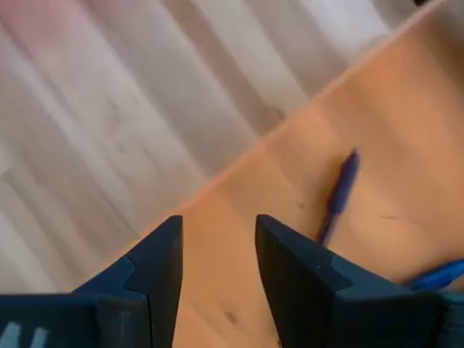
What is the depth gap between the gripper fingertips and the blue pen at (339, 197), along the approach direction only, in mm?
92 millimeters.
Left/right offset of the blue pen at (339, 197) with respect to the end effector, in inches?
Around 3 inches to the right.
